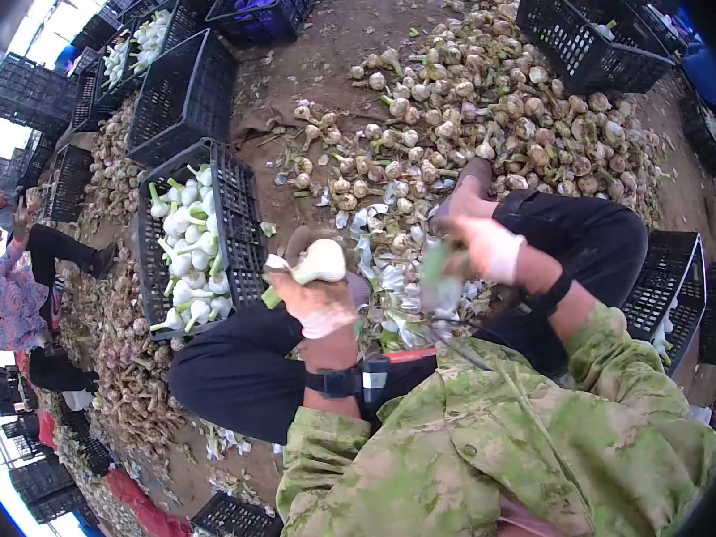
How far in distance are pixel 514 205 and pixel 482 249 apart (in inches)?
9.00

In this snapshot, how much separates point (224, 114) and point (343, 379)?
89.5 cm

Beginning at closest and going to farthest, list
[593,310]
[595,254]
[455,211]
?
[593,310] < [595,254] < [455,211]

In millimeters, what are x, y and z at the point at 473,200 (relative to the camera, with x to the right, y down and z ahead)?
(247, -144, 537)

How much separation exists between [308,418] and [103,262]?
1.25 meters

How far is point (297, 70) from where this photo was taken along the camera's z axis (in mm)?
755

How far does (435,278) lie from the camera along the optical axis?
0.39m

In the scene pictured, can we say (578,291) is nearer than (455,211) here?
Yes

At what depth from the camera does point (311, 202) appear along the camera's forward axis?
724 mm

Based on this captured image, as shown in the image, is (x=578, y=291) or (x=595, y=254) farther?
(x=595, y=254)

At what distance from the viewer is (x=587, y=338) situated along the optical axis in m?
0.24

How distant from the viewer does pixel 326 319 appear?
30.6 cm

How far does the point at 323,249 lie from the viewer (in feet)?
1.08

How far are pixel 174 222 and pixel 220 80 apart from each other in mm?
570

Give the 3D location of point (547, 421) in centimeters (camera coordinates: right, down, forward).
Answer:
(15.5, 12.4, 15.6)

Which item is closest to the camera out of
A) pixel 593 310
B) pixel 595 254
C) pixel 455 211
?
pixel 593 310

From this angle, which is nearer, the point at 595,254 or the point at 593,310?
the point at 593,310

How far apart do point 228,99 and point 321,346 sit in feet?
3.02

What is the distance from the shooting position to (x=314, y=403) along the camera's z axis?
313mm

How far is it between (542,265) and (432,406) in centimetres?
20.8

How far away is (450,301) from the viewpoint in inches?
15.77

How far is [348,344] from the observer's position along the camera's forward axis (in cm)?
32.6

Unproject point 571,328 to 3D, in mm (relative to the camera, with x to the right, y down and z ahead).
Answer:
(258, 71, 251)
